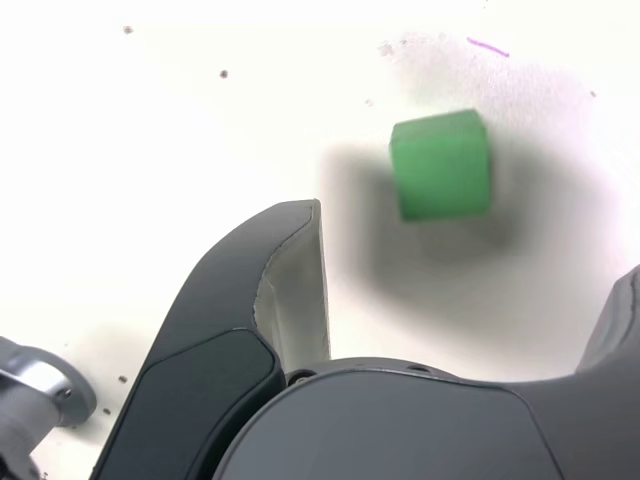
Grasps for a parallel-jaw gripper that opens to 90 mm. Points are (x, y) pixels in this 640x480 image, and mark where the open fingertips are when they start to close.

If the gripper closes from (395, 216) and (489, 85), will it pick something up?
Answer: Yes

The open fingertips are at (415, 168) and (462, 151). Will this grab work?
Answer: No

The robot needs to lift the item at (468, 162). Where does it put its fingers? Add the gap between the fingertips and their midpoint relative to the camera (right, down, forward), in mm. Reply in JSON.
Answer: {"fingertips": [[376, 169], [505, 148]], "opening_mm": 62, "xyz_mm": [61, -41, 196]}

